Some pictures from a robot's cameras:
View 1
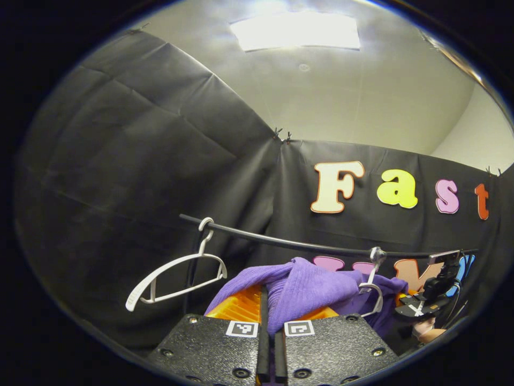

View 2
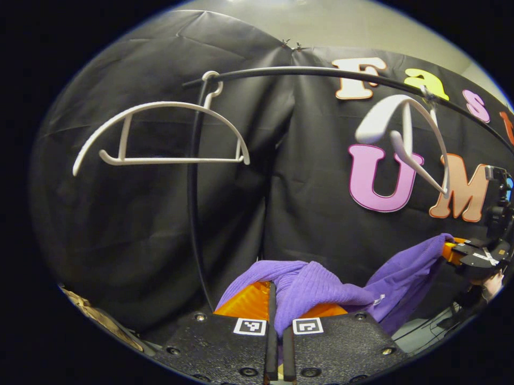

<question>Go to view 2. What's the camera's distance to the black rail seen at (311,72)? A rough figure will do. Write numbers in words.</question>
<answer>Eighteen centimetres.</answer>
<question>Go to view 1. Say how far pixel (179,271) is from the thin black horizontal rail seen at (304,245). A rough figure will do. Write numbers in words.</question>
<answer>Forty-seven centimetres.</answer>
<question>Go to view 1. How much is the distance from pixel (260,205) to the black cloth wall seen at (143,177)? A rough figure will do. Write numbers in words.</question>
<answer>Fifty-seven centimetres.</answer>
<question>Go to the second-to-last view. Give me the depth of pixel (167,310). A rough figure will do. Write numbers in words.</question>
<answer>Forty-two centimetres.</answer>
